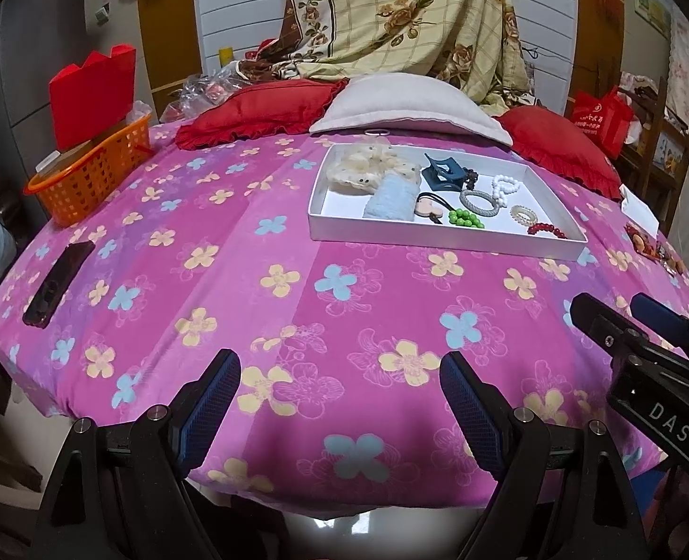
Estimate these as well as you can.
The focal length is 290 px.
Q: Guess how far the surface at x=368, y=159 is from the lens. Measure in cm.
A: Approx. 38.1 centimetres.
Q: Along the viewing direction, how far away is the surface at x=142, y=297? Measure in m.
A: Approx. 0.251 metres.
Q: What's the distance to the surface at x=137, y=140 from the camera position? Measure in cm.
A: Approx. 45.0 centimetres.
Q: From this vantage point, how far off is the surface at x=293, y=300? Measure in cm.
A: Approx. 25.1 centimetres.
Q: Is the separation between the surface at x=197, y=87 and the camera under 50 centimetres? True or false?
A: False.
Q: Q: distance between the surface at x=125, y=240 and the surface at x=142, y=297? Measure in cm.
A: Approx. 13.9 centimetres.
